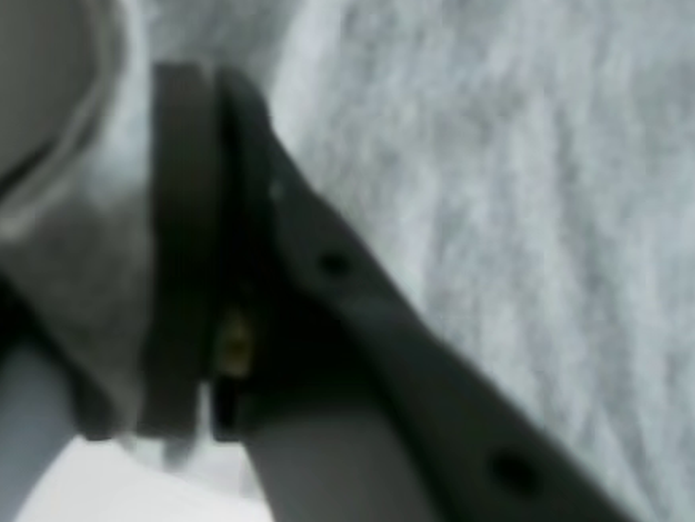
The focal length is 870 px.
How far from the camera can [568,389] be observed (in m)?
0.180

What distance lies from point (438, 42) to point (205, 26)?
0.159 ft

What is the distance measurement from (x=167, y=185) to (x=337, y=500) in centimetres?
3.6

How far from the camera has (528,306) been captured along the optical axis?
0.174 metres

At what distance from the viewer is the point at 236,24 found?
130 mm

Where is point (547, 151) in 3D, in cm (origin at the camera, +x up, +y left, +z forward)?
(2.1, -3.7, 17.7)

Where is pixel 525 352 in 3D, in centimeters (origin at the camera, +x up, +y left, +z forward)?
(-1.6, -3.1, 17.3)

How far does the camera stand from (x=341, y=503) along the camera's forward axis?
8.3cm

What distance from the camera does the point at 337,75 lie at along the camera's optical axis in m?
0.144

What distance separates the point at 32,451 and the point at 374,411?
0.151 feet

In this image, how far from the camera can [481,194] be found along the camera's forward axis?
0.544 feet

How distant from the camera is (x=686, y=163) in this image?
205 mm

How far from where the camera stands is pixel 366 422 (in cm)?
7.7

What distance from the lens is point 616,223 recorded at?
0.622ft

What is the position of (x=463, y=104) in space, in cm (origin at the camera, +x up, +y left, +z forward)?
(2.8, -2.0, 16.3)
